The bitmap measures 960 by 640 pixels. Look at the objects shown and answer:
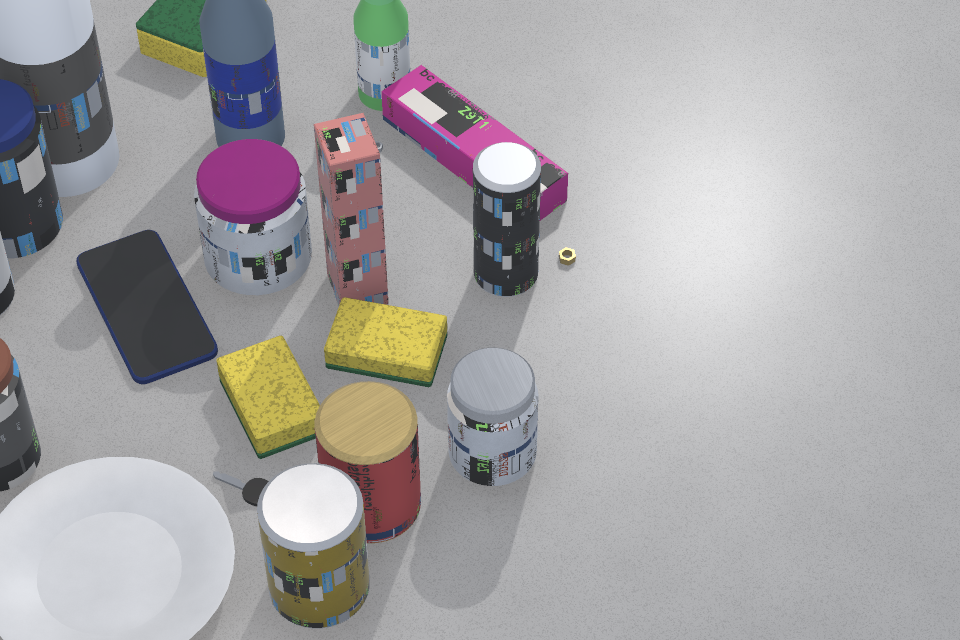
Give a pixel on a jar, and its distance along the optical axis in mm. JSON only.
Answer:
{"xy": [253, 217], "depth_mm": 1673}

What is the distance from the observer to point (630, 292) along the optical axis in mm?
1749

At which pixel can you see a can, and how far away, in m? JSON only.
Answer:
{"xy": [506, 218], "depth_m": 1.667}

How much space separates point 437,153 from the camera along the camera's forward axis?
183.4cm

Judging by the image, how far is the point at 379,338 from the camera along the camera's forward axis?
168.7 cm

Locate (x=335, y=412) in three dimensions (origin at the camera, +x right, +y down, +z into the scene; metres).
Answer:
(-0.104, 0.066, 1.536)

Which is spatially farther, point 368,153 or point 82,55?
point 82,55

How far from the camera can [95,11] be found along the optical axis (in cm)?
196.3

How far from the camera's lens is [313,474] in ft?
4.93

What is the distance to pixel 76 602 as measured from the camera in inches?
61.42

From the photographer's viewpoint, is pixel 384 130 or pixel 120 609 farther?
pixel 384 130

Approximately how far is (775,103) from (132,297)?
23.16 inches

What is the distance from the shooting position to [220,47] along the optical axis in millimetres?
1741

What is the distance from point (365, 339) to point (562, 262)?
18.8 centimetres

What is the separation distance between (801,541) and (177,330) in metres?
0.52

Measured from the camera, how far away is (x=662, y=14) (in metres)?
1.96

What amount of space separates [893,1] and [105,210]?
2.436 feet

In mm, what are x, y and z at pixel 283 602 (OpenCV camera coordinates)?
(-141, 202, 1533)

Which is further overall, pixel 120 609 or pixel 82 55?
pixel 82 55
